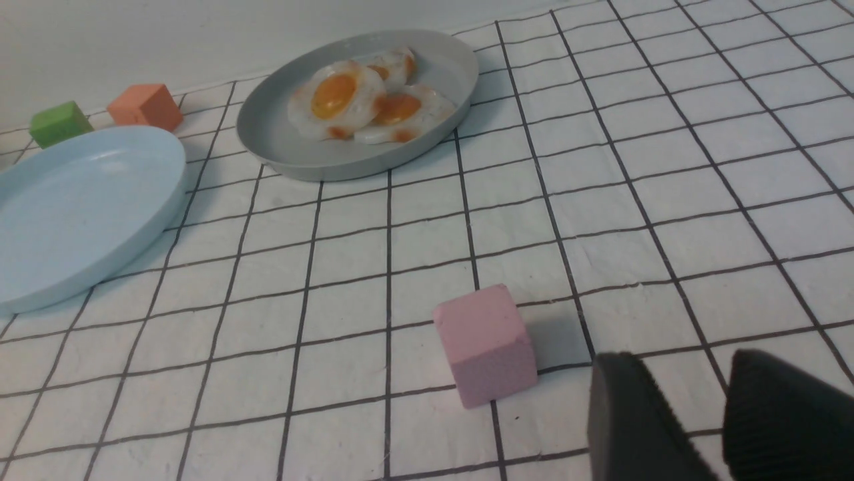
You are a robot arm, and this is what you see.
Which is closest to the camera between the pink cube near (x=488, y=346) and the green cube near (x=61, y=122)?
Of the green cube near (x=61, y=122) and the pink cube near (x=488, y=346), the one nearer the lens is the pink cube.

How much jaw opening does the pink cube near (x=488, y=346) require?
A gripper closing on the pink cube near (x=488, y=346) needs an opening of about 3.4 cm.

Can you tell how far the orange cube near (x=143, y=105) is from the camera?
Along the camera's viewing axis, the orange cube near (x=143, y=105) is 48.5 cm out.

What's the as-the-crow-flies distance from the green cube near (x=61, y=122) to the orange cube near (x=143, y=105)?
From the green cube near (x=61, y=122) to the orange cube near (x=143, y=105) it is 7.4 cm.

